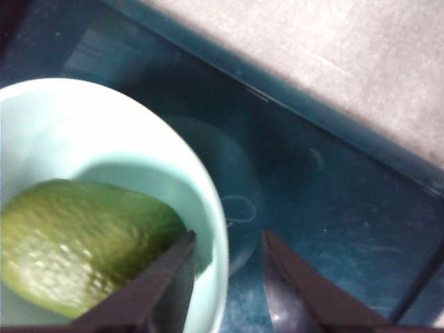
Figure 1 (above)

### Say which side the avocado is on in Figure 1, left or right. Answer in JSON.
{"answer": "left"}

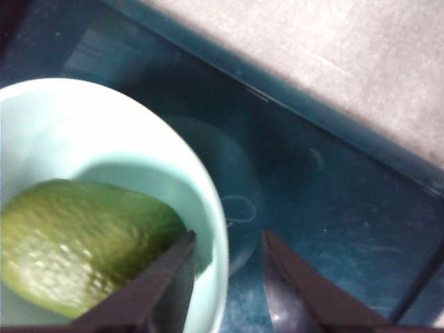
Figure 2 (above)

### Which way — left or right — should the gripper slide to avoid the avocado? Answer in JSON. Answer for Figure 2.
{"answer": "right"}

